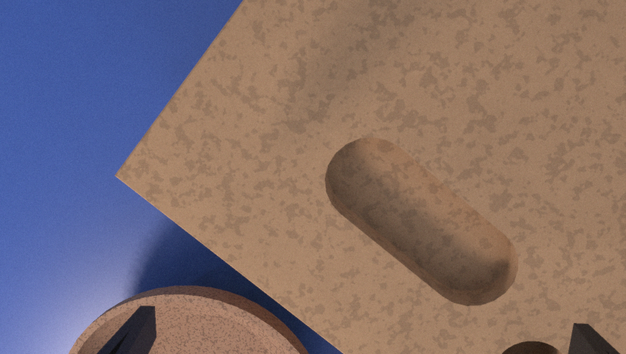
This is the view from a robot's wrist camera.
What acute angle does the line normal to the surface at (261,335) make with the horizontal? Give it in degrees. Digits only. 58
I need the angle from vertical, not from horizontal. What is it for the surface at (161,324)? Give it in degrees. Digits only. 57
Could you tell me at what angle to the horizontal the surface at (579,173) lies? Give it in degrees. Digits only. 0
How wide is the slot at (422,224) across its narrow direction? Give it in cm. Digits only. 2.3
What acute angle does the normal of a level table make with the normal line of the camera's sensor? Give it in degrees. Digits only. 17
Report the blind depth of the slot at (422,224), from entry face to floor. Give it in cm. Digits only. 0.9
